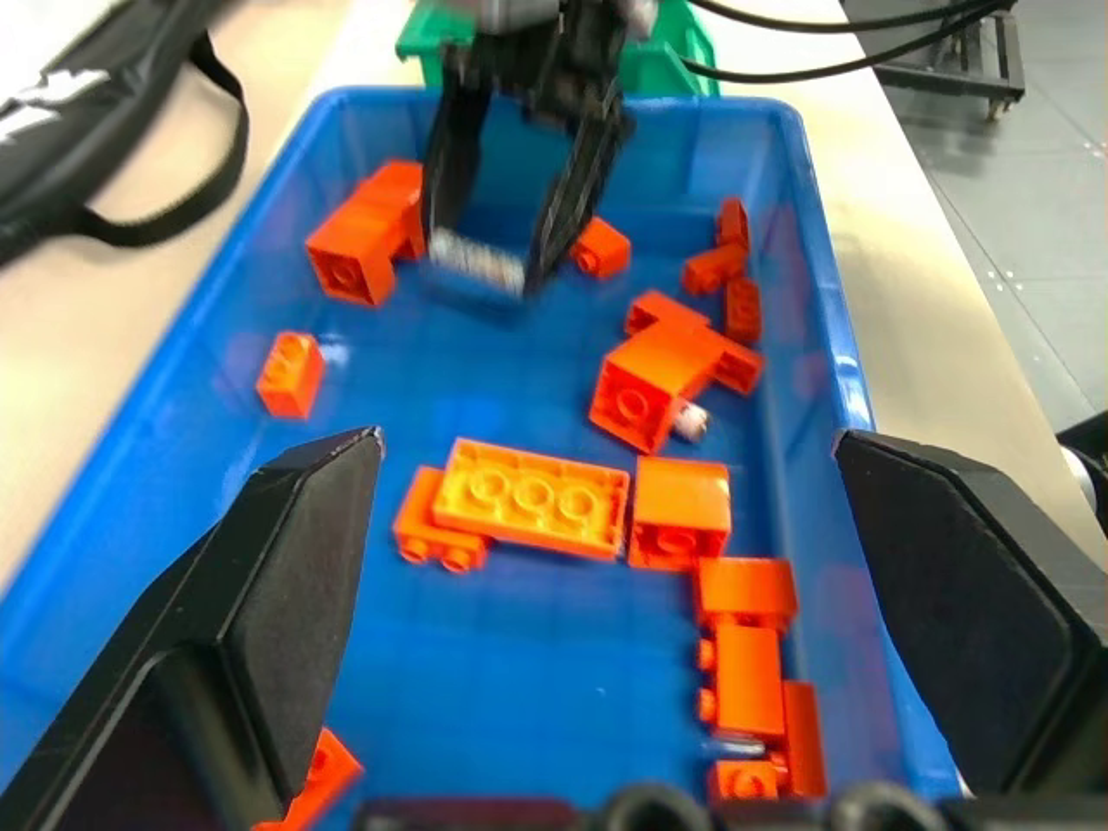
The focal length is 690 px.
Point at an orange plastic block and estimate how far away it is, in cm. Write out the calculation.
Pixel: (506, 494)
Endpoints: (444, 482), (623, 517)
Apparent span = √((623 - 444)² + (517 - 482)²) = 182 px
Actual span ≈ 5.9 cm
Depth = focal length × actual span / apparent span = 690 × 5.9 / 182 = 22.4 cm
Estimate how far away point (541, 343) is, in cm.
29.3
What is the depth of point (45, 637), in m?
0.173
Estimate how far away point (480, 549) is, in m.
0.224
